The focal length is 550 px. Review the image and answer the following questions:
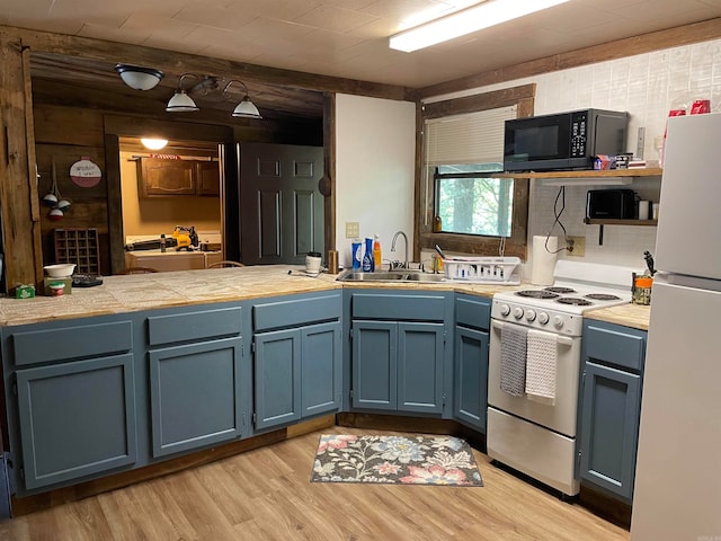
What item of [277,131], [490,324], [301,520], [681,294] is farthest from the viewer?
[277,131]

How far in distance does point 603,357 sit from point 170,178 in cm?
583

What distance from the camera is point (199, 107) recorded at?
191 inches

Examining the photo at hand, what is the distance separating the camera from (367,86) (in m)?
3.89

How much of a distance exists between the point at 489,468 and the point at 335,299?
1.27 m

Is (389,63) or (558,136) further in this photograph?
(389,63)

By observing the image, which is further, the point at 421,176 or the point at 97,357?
the point at 421,176

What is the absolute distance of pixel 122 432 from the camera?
263cm

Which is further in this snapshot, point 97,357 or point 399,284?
point 399,284

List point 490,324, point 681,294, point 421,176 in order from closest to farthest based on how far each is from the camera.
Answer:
point 681,294
point 490,324
point 421,176

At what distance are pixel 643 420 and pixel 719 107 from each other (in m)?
1.54

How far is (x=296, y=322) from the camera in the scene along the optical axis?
313 centimetres

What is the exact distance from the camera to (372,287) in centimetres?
328

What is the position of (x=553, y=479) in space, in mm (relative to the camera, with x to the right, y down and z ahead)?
(936, 1012, 2668)

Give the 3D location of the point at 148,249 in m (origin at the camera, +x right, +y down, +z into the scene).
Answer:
(-2.50, -0.24, 6.47)

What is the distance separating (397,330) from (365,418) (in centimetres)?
63

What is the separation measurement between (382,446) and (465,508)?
2.33 feet

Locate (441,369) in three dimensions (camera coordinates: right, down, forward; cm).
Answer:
(48, 58, 326)

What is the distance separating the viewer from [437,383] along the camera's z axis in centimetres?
327

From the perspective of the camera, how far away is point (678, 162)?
1.90m

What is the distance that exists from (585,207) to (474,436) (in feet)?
4.85

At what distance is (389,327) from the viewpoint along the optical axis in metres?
3.28

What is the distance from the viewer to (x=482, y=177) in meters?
3.76
